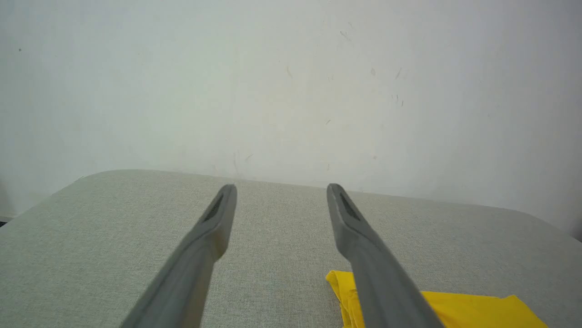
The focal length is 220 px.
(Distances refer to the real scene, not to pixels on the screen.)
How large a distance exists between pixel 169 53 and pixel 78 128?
0.33 metres

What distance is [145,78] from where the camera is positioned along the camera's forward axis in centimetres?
51.8

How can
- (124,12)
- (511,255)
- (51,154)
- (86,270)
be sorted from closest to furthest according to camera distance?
(86,270) < (511,255) < (124,12) < (51,154)

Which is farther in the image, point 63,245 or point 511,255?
point 511,255

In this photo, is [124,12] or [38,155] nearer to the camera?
[124,12]

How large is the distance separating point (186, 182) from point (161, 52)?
0.993 feet

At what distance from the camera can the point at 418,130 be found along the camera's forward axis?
23.27 inches

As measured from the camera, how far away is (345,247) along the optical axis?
7.9 centimetres

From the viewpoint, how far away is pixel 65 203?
1.130ft

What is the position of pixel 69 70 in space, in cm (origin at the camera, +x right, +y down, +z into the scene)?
(-52.2, -20.8, 50.6)

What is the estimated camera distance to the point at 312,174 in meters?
0.65

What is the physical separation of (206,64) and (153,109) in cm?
18.1

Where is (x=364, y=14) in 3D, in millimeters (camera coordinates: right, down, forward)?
(162, -307, 469)

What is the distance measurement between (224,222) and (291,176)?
0.57m

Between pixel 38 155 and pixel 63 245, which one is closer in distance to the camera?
pixel 63 245

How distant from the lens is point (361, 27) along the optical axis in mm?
480

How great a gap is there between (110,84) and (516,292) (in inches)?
32.87

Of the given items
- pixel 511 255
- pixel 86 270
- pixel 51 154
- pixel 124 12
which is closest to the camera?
pixel 86 270

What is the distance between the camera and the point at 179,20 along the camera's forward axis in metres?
0.47

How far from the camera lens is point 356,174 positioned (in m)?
0.65

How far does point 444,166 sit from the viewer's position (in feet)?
2.11

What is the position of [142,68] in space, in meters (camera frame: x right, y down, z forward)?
(-0.338, -0.207, 0.508)

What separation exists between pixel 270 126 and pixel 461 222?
447mm
